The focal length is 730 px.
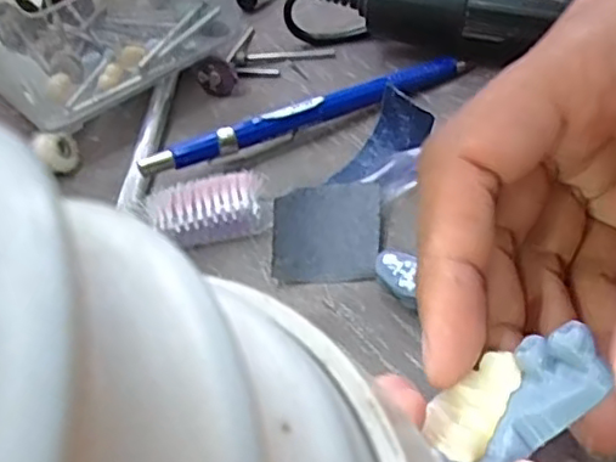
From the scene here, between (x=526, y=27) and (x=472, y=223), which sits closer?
(x=472, y=223)

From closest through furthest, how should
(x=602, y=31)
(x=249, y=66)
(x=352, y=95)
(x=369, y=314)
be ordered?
(x=602, y=31)
(x=369, y=314)
(x=352, y=95)
(x=249, y=66)

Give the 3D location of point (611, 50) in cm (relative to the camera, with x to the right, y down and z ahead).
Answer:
(5.8, -3.5, 13.8)

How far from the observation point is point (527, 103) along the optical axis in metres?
0.142

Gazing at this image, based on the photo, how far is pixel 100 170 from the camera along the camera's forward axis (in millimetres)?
263

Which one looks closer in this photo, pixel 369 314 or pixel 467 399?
pixel 467 399

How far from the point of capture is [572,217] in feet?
0.573

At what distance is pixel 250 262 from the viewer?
22.7 centimetres

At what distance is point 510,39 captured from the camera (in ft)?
0.870

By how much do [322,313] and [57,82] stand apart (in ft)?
0.435

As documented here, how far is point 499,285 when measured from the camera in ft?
0.507

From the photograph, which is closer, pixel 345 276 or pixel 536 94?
pixel 536 94

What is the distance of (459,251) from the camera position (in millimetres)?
141

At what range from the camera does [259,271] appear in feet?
0.735

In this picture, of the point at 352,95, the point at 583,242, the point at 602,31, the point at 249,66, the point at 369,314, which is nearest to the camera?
the point at 602,31

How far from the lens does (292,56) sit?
11.59 inches

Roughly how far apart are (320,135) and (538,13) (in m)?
0.091

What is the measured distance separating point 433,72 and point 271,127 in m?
0.067

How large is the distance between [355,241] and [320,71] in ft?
0.309

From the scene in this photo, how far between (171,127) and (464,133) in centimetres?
15.7

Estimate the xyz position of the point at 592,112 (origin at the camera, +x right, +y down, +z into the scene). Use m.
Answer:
(0.057, -0.024, 0.143)

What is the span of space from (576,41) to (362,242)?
9.7cm

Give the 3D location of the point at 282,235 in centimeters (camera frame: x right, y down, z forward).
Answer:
(-0.8, 0.1, 22.1)
